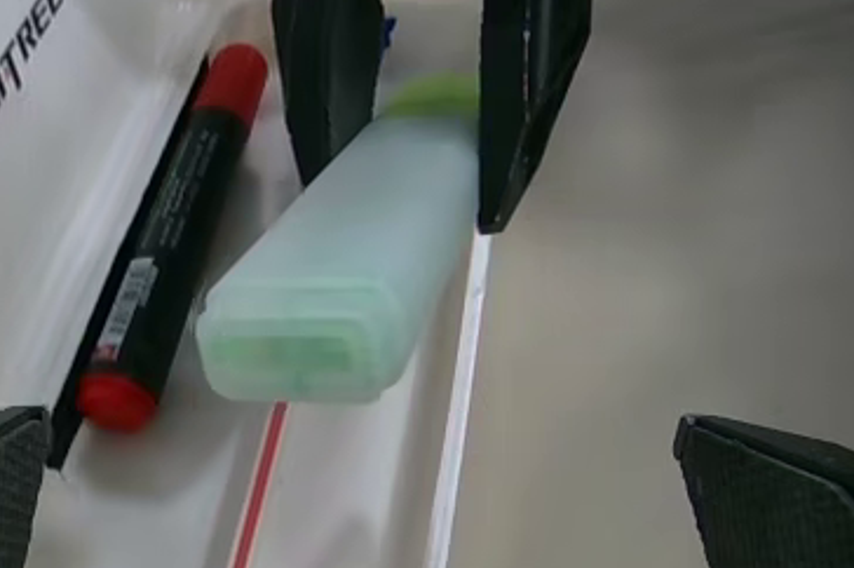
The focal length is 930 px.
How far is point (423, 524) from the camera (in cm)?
17.6
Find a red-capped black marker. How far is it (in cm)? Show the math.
Location: (130, 362)
Edge pixels: (143, 224), (208, 250)
Span in pixels = sqrt((208 - 143)^2 + (250 - 224)^2) = 70 px
Real span ≈ 1.6 cm
Depth = focal length * real span / span in pixels = 930 * 1.6 / 70 = 21.3 cm
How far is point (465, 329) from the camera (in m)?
0.194
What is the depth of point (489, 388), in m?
0.194
